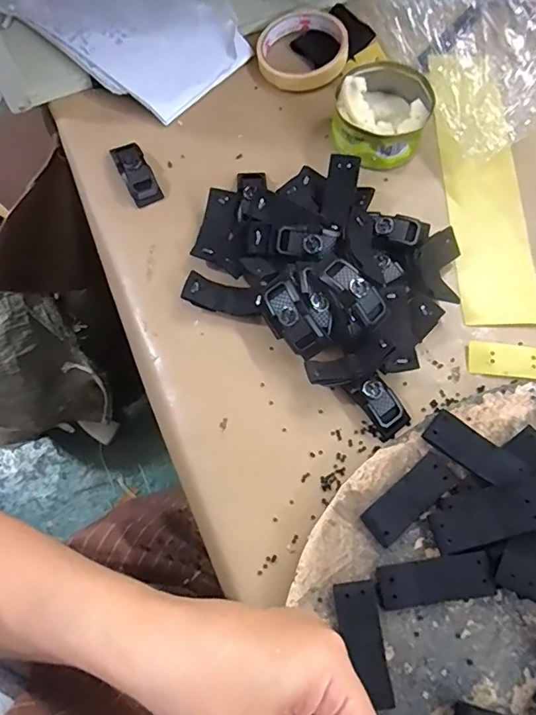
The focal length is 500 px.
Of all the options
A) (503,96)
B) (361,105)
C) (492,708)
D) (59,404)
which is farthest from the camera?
(59,404)

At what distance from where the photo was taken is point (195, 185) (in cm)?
44.2

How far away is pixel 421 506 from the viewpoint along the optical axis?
32.3cm

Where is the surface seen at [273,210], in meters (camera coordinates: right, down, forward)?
(0.004, -0.117, 0.396)

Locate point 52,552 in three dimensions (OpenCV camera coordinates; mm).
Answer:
(-113, 102, 260)

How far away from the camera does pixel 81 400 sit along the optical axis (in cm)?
90.7

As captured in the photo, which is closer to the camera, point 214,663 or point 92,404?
point 214,663

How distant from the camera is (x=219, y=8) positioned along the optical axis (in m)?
0.491

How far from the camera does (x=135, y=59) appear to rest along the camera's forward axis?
481 millimetres

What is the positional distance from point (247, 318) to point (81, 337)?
0.527 meters

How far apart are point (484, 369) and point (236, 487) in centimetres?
20.6

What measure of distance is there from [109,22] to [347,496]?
49.9 cm

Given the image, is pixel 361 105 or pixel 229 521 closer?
pixel 229 521

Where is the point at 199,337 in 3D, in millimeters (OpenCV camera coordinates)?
(-53, -15, 386)

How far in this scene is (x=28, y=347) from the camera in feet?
2.563

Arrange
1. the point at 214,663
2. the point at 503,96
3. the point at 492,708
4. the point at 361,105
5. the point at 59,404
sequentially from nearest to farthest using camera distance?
the point at 214,663, the point at 492,708, the point at 361,105, the point at 503,96, the point at 59,404

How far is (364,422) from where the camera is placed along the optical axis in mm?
362

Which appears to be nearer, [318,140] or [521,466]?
[521,466]

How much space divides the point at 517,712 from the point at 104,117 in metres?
0.552

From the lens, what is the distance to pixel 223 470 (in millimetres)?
353

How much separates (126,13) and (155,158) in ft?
0.564

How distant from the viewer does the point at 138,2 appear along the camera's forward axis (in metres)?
0.496

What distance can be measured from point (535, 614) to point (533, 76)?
473 mm
